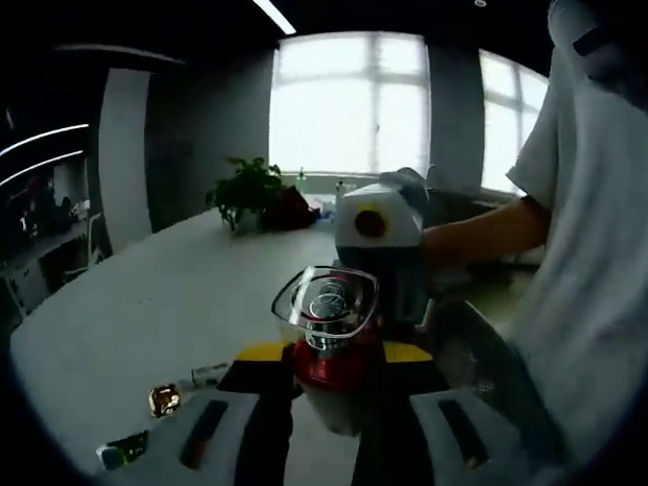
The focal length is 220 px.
Between the surface at <222, 79> and the surface at <219, 245>, the nearer to the camera turns out to be the surface at <219, 245>.
Between the surface at <223, 122> and the surface at <307, 378>, the nearer to the camera turns out to be the surface at <307, 378>.
Between the surface at <198, 239> and the surface at <343, 99>, the nearer to the camera turns out to be the surface at <198, 239>.
From where the picture was taken, the surface at <176, 96> is about two hundred twenty-five centimetres away.
